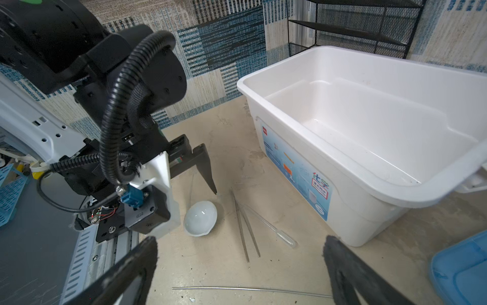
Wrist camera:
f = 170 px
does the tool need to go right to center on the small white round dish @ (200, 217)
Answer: No.
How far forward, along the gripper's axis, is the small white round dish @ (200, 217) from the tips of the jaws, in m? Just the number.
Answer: 0.181
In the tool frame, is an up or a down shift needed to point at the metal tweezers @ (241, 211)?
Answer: down
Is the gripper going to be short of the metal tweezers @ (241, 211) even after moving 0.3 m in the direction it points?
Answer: No.
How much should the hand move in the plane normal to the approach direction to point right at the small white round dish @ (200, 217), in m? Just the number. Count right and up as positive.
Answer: (-0.075, -0.171)
